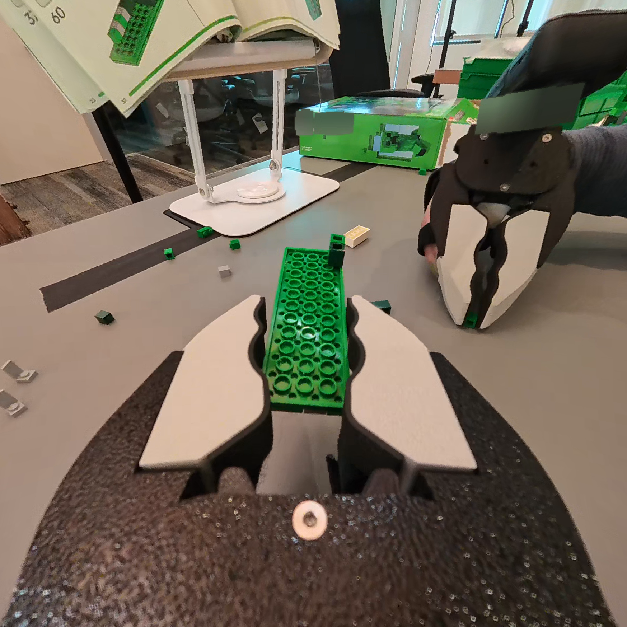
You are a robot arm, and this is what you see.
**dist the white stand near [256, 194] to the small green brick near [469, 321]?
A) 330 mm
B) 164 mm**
A

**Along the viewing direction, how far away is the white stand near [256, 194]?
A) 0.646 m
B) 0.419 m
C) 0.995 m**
B

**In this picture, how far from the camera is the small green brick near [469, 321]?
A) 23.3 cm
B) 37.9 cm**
A

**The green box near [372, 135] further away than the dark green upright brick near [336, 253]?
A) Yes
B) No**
A

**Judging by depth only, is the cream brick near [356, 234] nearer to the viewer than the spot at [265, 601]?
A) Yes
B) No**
B

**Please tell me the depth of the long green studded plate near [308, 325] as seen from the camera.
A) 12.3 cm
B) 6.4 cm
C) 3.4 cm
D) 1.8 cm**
A

